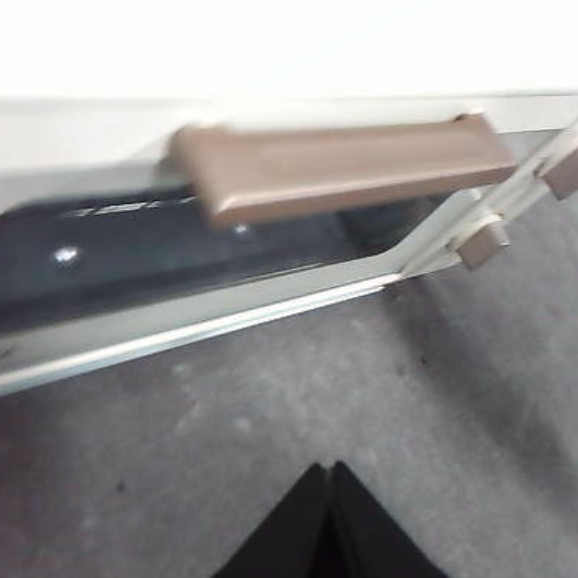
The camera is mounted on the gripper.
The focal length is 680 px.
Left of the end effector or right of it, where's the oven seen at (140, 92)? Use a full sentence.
From the hand's current position, the oven seen at (140, 92) is to the left.
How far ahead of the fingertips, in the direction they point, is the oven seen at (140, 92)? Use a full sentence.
The approach depth from the fingertips to the oven seen at (140, 92) is about 6.9 cm.
